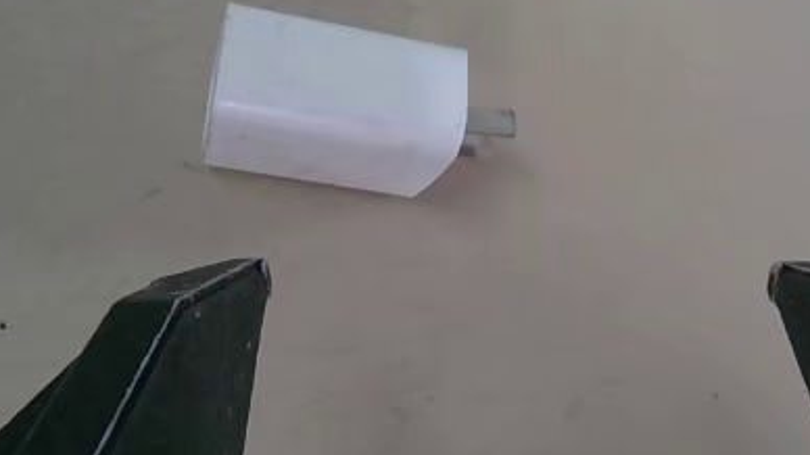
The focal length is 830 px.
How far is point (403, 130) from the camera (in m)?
0.15
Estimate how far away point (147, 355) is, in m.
0.07
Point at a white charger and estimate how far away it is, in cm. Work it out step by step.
Position in the image: (337, 103)
Edges: (350, 184), (374, 31)
Size in the image = sqrt((374 - 350)^2 + (184 - 31)^2) = 155 px
Physical size ≈ 2.8 cm
Distance from the camera = focal length * physical size / size in the image = 830 * 2.8 / 155 = 15.0 cm
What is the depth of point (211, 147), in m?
0.14
